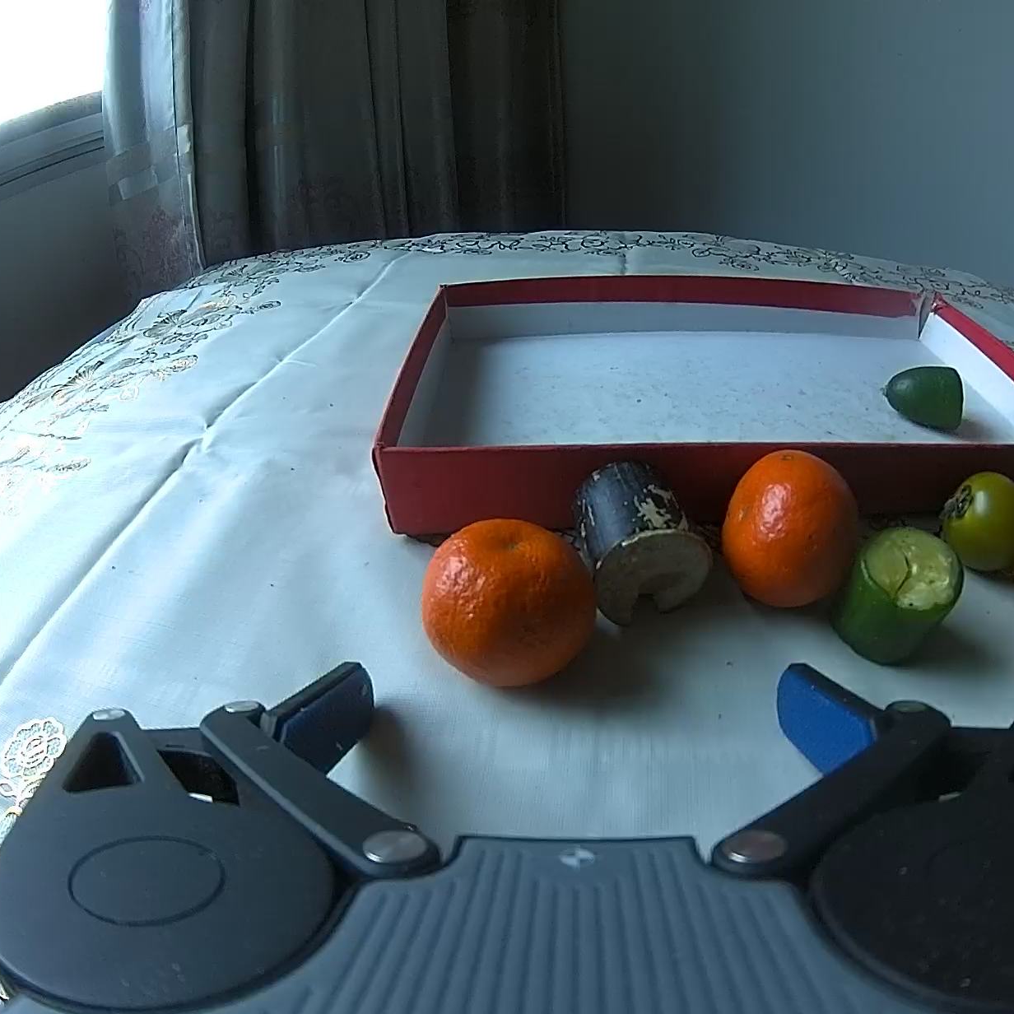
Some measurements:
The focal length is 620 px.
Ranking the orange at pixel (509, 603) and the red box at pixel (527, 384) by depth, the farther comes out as the red box.
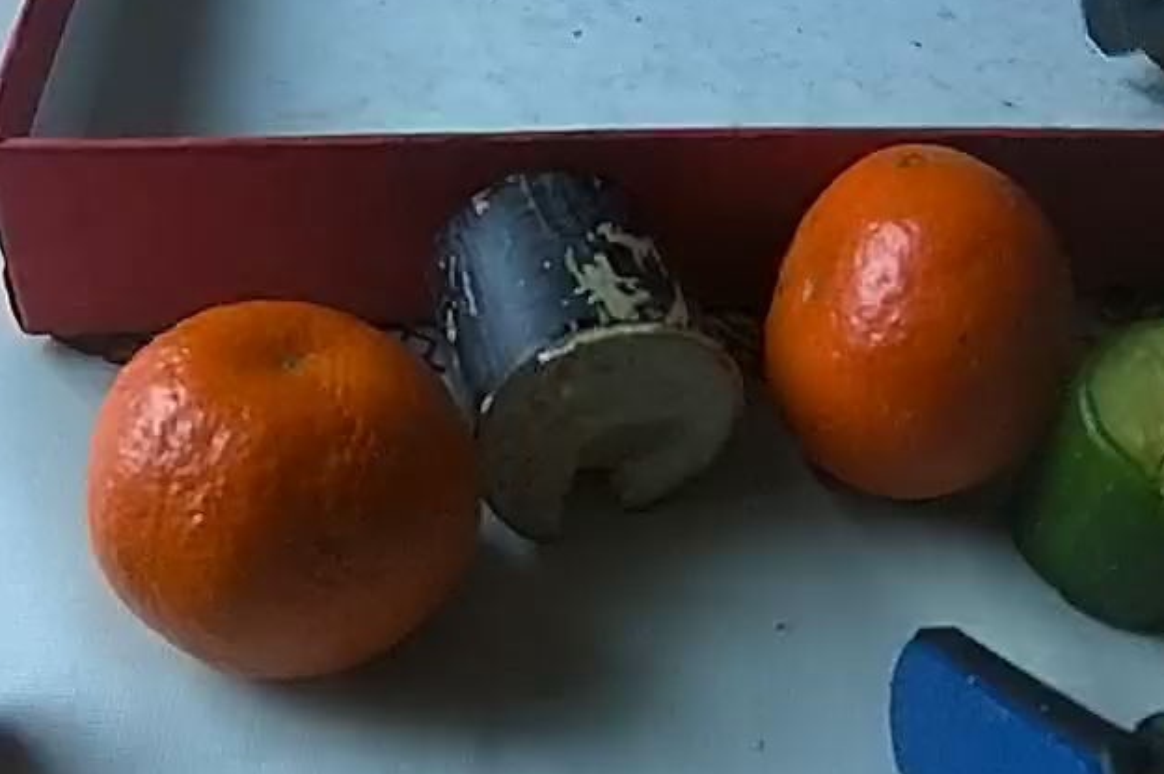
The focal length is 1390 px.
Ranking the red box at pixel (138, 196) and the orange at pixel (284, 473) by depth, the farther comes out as the red box.
